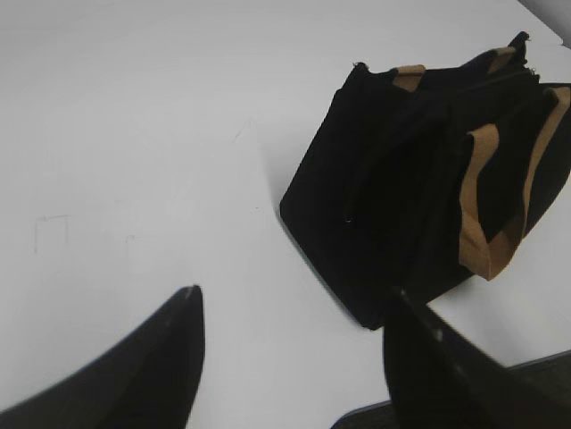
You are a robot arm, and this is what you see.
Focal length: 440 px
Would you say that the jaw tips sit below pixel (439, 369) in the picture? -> no
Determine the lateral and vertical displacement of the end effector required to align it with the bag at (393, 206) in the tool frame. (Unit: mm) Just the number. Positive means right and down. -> (71, 38)
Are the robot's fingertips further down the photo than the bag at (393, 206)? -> yes
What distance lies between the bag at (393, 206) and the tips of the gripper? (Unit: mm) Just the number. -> 204
